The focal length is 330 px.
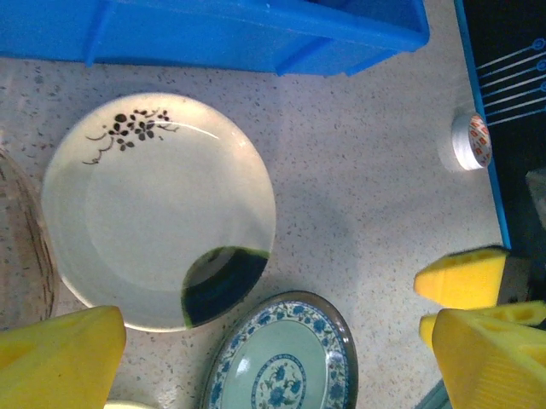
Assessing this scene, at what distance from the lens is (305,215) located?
0.988ft

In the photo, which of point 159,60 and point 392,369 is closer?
point 159,60

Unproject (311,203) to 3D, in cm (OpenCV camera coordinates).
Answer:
(3.6, -0.1, 30.7)

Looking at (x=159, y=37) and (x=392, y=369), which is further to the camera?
(x=392, y=369)

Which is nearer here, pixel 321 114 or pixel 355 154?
pixel 321 114

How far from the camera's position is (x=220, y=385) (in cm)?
22.1

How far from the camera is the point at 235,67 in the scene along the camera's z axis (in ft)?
0.864

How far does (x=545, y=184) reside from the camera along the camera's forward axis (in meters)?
0.187

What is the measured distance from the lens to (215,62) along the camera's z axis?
0.244m

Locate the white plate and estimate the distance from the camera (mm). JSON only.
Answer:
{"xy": [158, 209], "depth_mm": 219}

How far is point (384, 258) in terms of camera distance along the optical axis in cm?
36.5

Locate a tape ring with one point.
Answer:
(471, 141)

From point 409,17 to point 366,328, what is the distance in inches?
11.41

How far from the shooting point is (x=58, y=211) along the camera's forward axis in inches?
7.24

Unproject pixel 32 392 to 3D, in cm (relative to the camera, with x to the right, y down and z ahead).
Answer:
(-4.5, 3.5, 6.1)

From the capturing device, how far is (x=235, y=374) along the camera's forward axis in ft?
0.769

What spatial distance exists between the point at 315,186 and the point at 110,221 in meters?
0.180

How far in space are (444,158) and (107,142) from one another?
453 millimetres

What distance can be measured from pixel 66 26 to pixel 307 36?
0.465ft
